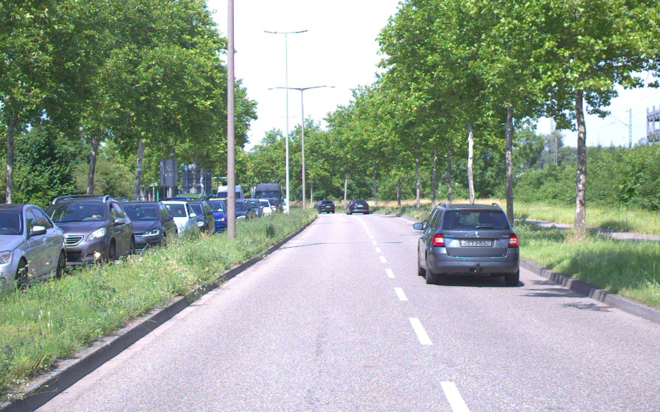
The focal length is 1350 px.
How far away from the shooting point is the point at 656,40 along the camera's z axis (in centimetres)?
3175

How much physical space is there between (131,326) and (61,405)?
4035 mm

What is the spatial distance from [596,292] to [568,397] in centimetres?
1201

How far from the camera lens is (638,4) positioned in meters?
31.6

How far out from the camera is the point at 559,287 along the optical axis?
23.0 m

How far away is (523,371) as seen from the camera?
11597 millimetres

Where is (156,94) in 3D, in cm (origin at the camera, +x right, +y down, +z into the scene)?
(-952, -606, 7428)

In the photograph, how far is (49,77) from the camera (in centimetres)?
5099

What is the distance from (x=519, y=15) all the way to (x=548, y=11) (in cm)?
69

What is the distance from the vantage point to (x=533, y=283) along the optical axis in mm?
23658

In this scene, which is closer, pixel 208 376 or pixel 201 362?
pixel 208 376

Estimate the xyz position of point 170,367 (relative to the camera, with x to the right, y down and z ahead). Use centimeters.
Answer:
(-135, 136, 1146)

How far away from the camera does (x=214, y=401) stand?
9.68 metres

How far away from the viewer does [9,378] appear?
886cm

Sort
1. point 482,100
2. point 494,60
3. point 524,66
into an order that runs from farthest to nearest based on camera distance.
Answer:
point 482,100 → point 494,60 → point 524,66

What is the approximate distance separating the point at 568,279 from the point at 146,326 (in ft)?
41.4

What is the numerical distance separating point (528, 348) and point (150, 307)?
414cm

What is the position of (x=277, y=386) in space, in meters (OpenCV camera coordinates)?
(-0.40, 1.38, 10.38)

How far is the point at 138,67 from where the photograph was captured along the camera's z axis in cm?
6406

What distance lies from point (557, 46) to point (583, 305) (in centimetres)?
1386

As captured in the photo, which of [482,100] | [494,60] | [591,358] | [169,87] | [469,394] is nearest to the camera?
[469,394]

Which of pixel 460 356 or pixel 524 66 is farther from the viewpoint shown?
pixel 524 66

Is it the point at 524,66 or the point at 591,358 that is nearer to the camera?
the point at 591,358
